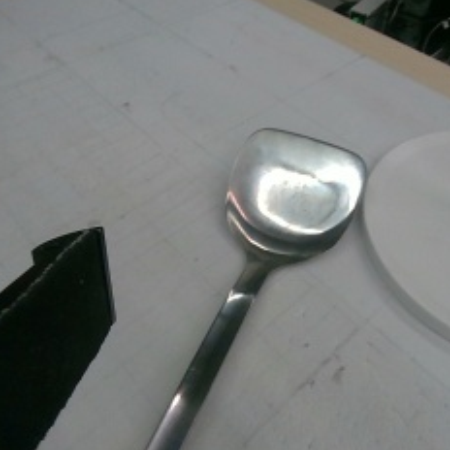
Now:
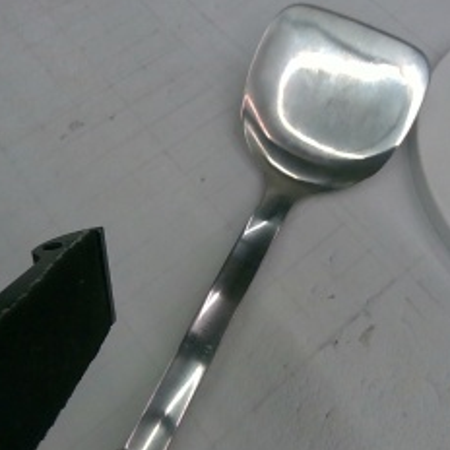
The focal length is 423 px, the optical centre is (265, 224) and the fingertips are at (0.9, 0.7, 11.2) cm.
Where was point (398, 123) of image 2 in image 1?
[347, 206]
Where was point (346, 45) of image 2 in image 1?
[302, 154]
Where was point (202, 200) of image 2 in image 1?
[196, 275]
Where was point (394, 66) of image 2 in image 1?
[339, 167]
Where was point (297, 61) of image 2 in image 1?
[267, 167]
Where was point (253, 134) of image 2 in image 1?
[235, 222]
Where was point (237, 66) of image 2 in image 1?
[221, 176]
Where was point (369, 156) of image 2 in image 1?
[327, 230]
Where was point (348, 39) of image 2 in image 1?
[303, 150]
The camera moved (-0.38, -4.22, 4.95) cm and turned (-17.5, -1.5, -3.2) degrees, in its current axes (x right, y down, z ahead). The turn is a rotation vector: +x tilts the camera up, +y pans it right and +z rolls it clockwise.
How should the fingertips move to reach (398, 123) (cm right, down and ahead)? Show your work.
In image 1: (347, 206)
Lens distortion: small
With the camera's turn undone = (347, 206) rotated by (17.5, 1.5, 3.2) degrees = (369, 76)
Shift in y = 76 - 123 = -47 px
Pixels from centre = 76 - 224 = -148 px
Depth = (focal length * move down - pixels from centre * move ahead) / shift = (423 * (-4.22) - (-148) * 4.95) / (-47) = (-1785.06 - (-732.6)) / (-47) = -1052.46 / (-47) = 22.4 cm
Right of the camera = (x - centre x) * depth / focal length = (398 - 265) * 22.4 / 423 = 7.0 cm
Down from the camera = (y - centre y) * depth / focal length = (123 - 224) * 22.4 / 423 = -5.3 cm
Offset = (right, down, depth) - fingertips = (7.0, -5.3, 22.4) - (0.9, 0.7, 11.2) = (6.1, -6.0, 11.2) cm
Would closing now pinch that exact spot? no
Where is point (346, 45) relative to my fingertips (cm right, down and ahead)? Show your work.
In image 1: (302, 154)
Lens distortion: small
With the camera's turn undone = (302, 154) rotated by (17.5, 1.5, 3.2) degrees = (326, 12)
Shift in y = 12 - 45 = -33 px
Pixels from centre = 12 - 224 = -212 px
Depth = (focal length * move down - pixels from centre * move ahead) / shift = (423 * (-4.22) - (-212) * 4.95) / (-33) = (-1785.06 - (-1049.4)) / (-33) = -735.66 / (-33) = 22.3 cm
Right of the camera = (x - centre x) * depth / focal length = (346 - 265) * 22.3 / 423 = 4.3 cm
Down from the camera = (y - centre y) * depth / focal length = (45 - 224) * 22.3 / 423 = -9.4 cm
Offset = (right, down, depth) - fingertips = (4.3, -9.4, 22.3) - (0.9, 0.7, 11.2) = (3.4, -10.1, 11.1) cm
Would closing now pinch that exact spot? no
